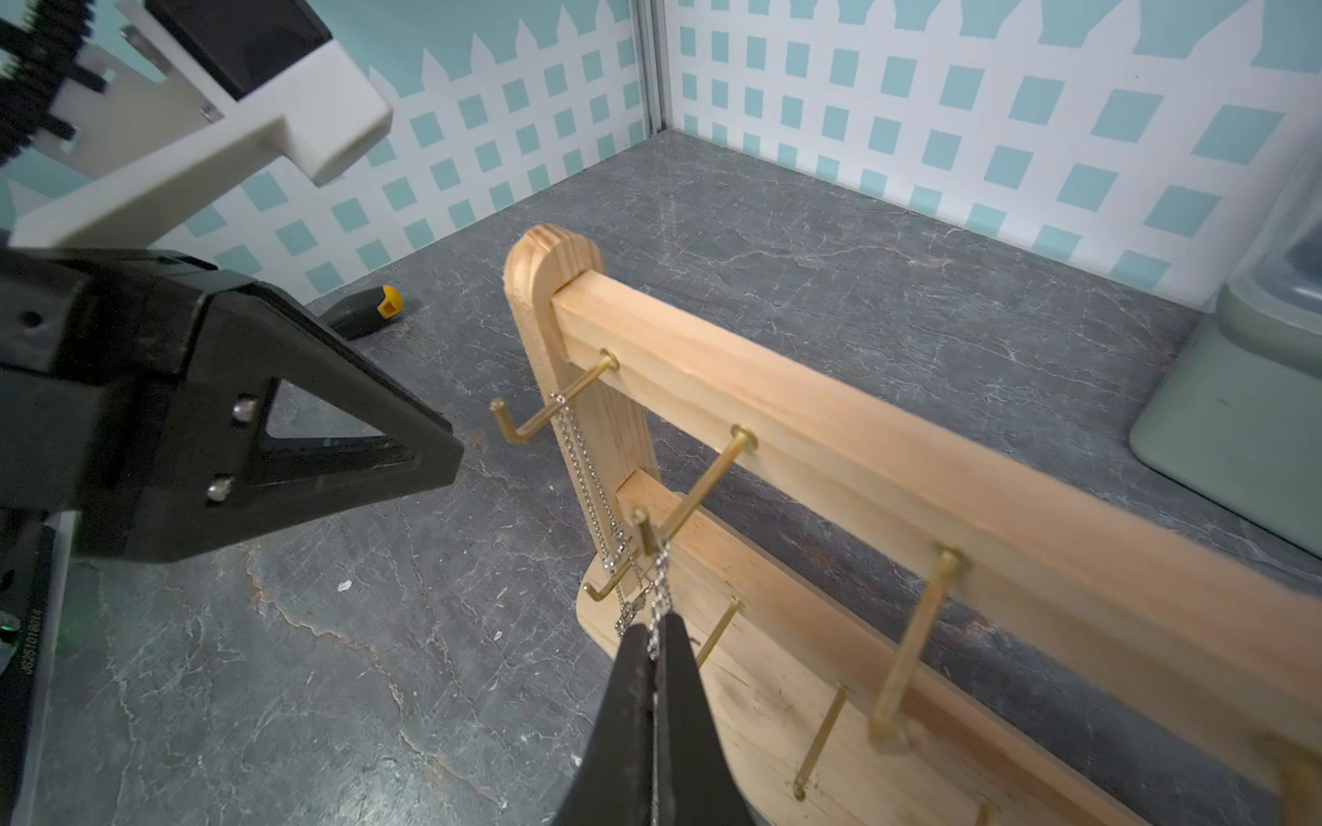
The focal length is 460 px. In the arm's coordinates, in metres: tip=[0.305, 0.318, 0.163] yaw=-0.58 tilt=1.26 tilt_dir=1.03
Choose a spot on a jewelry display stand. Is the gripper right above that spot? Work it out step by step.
Jewelry display stand: pixel (823, 444)
Where the gripper would land: (694, 789)
Gap right in the image ≈ 0.036 m
Gap up in the image ≈ 0.025 m
Image right, in the arm's axes = (cos(yaw), sin(yaw)) = (cos(-0.58), sin(-0.58)) = (0.836, -0.548)
Image up, in the arm's axes = (-sin(yaw), cos(yaw)) = (0.548, 0.836)
Move = gap right × image right + gap up × image up = 0.036 × (0.836, -0.548) + 0.025 × (0.548, 0.836) = (0.044, 0.001) m
Goal = tip + move = (0.305, 0.318) + (0.044, 0.001) = (0.349, 0.319) m
Distance to move = √(0.044² + 0.001²) = 0.044 m
Lined up (within 0.02 m)? 0.044 ≥ 0.02, so no
